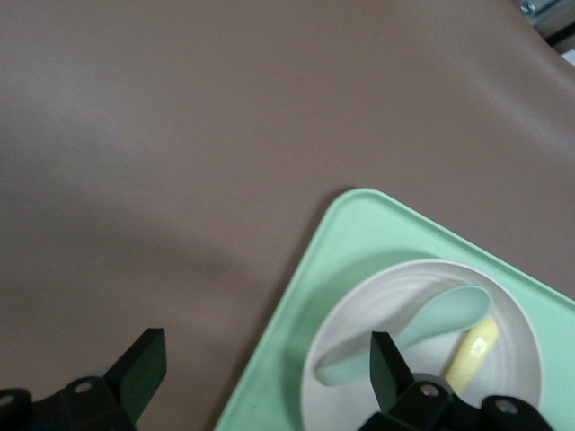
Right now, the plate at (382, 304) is 136 millimetres from the gripper tips.
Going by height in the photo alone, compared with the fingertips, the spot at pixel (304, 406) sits lower.
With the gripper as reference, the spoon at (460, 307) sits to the right.
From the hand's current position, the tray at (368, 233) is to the right.
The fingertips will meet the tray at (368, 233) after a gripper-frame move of 73 millimetres right, 41 millimetres up and 120 millimetres forward.
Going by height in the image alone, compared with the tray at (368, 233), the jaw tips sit lower.
